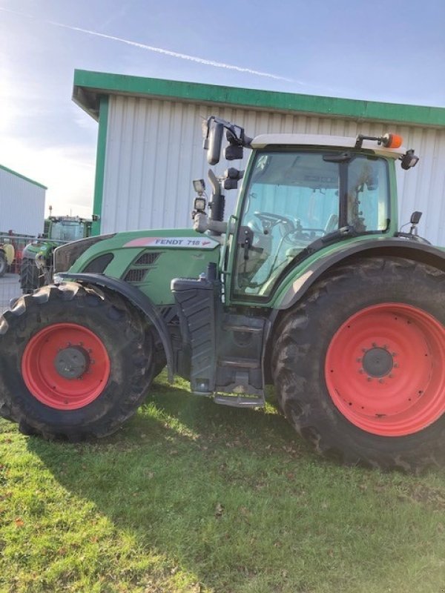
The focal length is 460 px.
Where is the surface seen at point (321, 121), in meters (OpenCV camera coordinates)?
(1.55, -2.75, 7.20)

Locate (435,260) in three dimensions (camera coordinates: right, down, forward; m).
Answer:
(1.51, -0.25, 3.25)

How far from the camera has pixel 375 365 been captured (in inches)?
130

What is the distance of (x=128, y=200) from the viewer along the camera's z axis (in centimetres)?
734

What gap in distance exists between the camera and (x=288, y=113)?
7.12m

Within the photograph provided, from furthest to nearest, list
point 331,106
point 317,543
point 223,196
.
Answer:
point 331,106
point 223,196
point 317,543

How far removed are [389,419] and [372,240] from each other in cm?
128

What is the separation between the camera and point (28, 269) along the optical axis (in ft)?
26.8

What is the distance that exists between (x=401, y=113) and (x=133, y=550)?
698 cm

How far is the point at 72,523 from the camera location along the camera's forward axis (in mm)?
2496

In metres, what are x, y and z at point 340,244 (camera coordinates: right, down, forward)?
(0.87, -0.38, 3.37)

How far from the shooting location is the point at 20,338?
3412 mm

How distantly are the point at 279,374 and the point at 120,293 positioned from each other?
1372 mm

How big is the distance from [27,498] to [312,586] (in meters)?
1.66

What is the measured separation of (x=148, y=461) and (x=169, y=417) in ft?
2.65

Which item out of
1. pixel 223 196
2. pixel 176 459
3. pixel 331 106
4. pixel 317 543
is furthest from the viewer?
pixel 331 106

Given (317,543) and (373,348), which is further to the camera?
(373,348)

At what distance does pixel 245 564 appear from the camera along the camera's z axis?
2.26 meters

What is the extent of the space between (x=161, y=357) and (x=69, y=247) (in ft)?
5.27

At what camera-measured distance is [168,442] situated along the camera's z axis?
3525 mm

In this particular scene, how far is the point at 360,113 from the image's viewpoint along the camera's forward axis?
698 cm

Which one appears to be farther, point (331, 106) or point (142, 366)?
point (331, 106)

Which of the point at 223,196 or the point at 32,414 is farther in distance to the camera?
the point at 223,196
